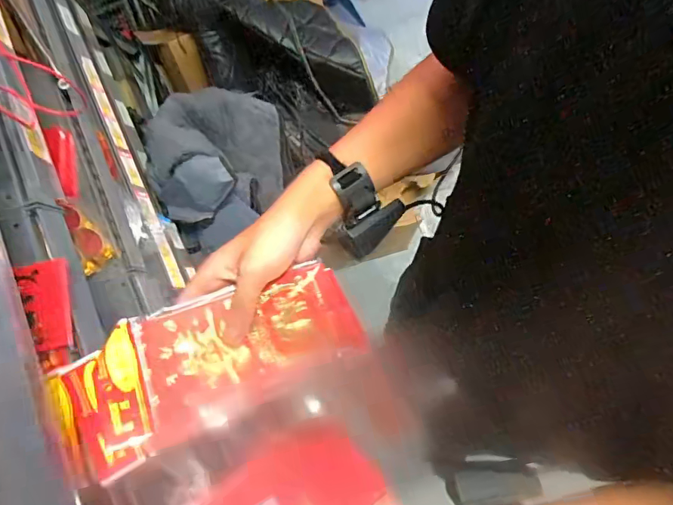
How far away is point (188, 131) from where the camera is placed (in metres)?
1.23

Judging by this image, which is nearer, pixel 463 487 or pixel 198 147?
pixel 463 487

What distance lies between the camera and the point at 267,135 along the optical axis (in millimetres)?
1260

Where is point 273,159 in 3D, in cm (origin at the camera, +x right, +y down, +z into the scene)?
(-17.5, -25.8, 124.3)

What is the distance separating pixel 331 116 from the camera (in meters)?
1.31

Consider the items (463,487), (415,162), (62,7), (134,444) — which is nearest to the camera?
(134,444)

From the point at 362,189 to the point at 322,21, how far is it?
1.04 metres

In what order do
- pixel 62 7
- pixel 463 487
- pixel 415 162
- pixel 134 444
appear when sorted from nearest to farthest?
pixel 134 444
pixel 463 487
pixel 415 162
pixel 62 7

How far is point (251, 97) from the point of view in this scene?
129.0 centimetres

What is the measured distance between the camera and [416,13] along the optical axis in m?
2.04

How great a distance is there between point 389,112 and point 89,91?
865mm

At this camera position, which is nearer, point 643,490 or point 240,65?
point 643,490

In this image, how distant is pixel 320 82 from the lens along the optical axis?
1.26 metres

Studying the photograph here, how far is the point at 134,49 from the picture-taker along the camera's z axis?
5.330 ft

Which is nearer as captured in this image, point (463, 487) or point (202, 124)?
point (463, 487)

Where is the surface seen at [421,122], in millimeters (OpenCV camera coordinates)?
(80, -121, 420)

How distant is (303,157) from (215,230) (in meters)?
0.31

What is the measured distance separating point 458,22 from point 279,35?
3.195 ft

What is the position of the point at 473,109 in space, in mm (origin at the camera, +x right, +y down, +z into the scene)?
(119, -123, 388)

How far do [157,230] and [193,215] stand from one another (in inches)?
10.91

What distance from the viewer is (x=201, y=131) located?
48.80 inches

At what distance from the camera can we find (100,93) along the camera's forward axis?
105.0 centimetres

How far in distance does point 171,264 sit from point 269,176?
0.43m
